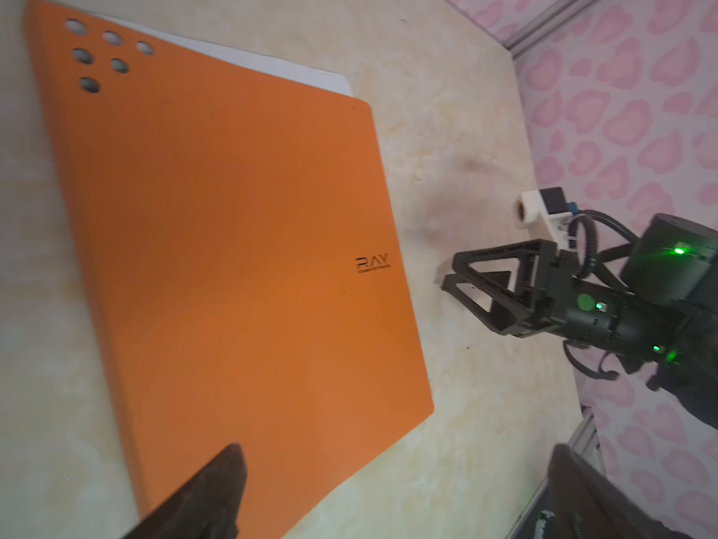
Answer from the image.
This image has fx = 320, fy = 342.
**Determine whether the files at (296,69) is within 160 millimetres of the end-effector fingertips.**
no

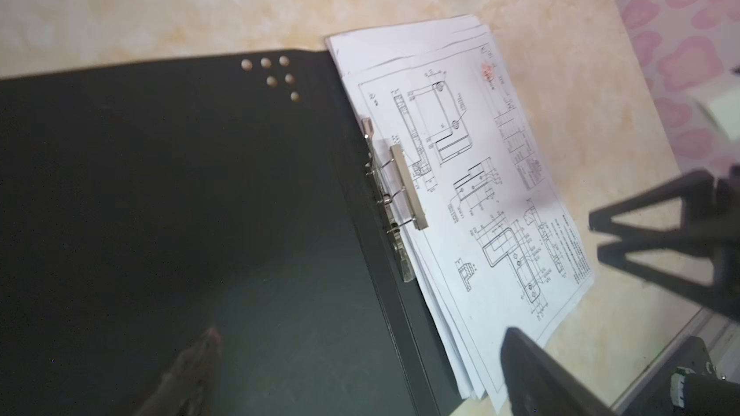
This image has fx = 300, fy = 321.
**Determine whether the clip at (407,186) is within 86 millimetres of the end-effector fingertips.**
no

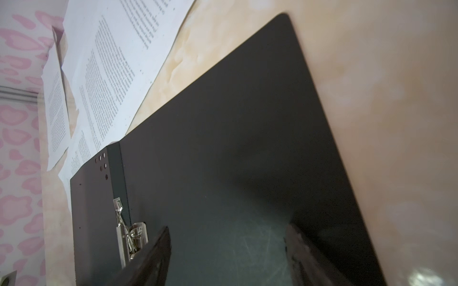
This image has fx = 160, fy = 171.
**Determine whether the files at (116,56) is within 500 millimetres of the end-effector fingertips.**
yes

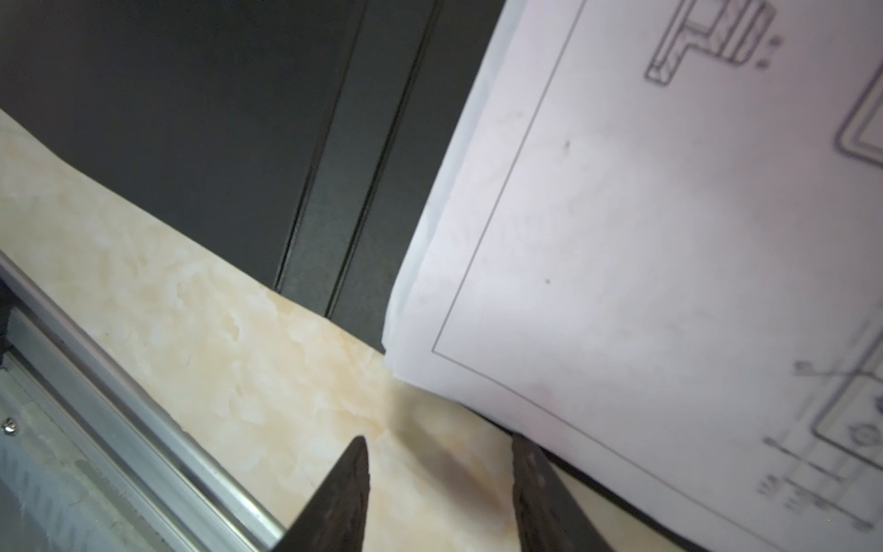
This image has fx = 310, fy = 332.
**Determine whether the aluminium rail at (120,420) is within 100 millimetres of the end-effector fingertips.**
no

